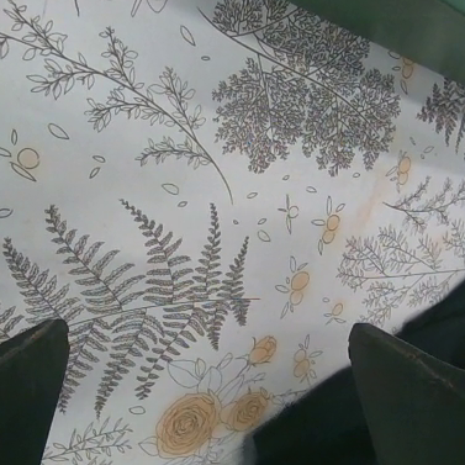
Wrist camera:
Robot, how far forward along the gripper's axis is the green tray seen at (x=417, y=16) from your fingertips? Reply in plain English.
9 cm or so.
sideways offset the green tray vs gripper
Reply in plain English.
7 cm right.
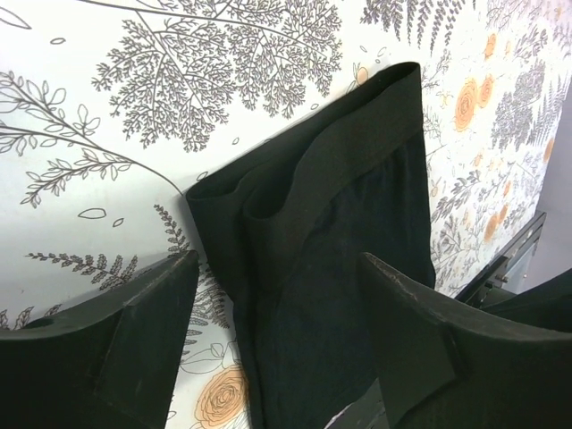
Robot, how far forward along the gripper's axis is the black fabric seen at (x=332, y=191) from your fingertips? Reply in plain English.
5 cm or so.
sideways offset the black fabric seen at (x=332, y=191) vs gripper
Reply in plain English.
3 cm right.
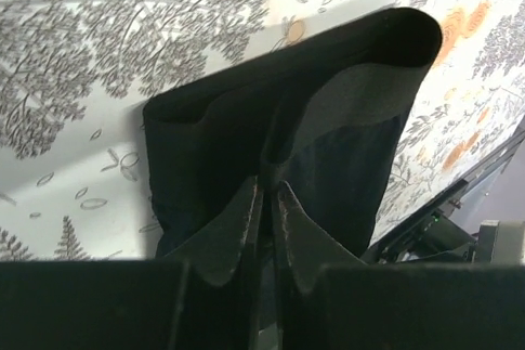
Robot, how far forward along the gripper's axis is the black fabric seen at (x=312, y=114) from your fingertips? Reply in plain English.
5 cm or so.
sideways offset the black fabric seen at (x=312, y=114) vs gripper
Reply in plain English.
2 cm right.
